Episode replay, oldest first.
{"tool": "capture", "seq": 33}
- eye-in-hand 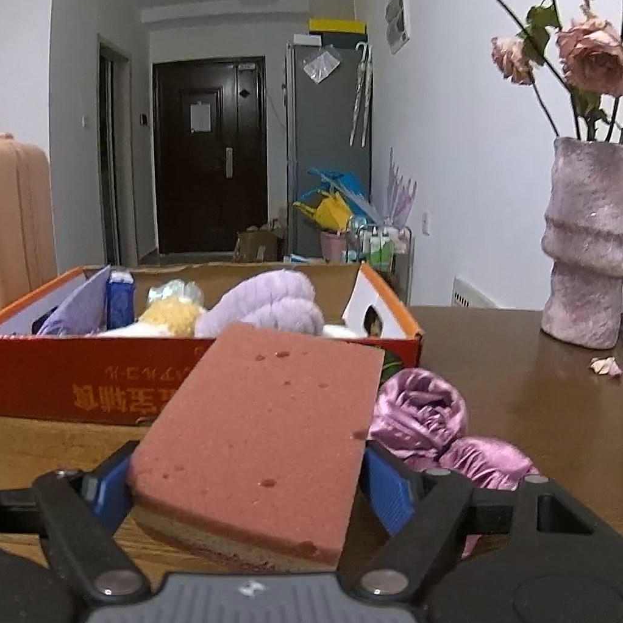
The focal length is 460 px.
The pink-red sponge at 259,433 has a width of 2.5 inches.
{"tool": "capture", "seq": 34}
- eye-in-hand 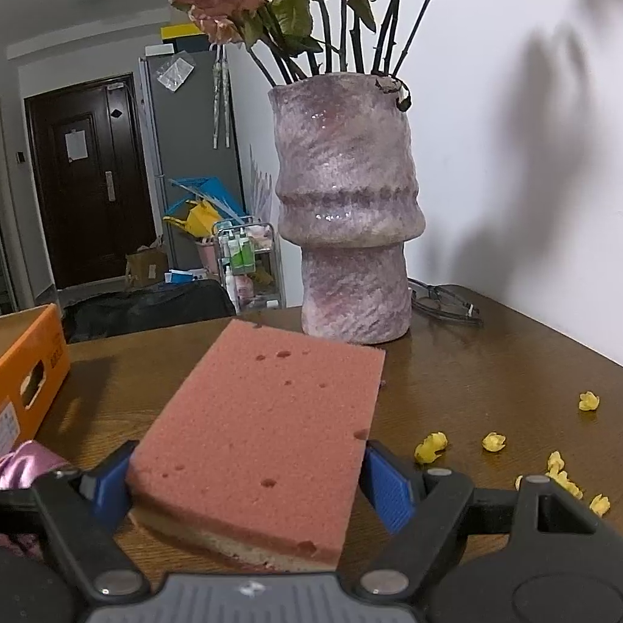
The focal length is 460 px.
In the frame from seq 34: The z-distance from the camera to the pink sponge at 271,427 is 5.3 inches.
